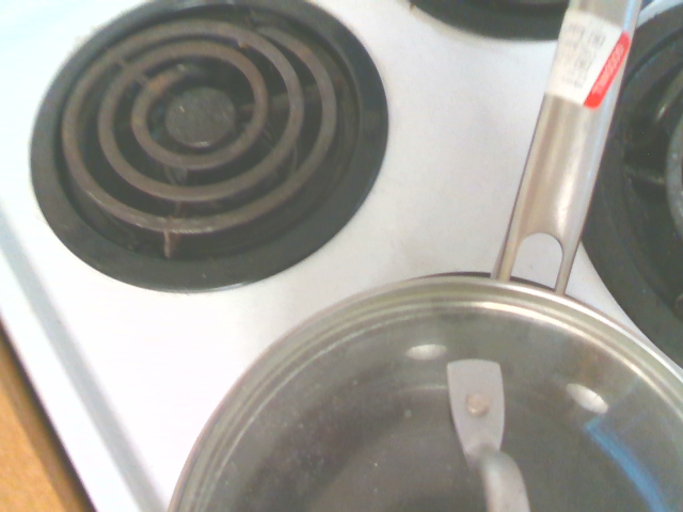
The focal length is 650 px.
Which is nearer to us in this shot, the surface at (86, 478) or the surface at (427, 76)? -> The surface at (86, 478)
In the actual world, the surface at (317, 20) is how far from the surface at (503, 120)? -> About 117 millimetres
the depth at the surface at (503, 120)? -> About 341 millimetres
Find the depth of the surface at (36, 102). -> About 359 millimetres
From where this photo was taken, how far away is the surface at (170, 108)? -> About 342 millimetres
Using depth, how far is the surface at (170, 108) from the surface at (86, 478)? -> About 184 millimetres
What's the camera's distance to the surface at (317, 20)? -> About 364 millimetres
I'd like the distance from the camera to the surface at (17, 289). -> About 307 millimetres
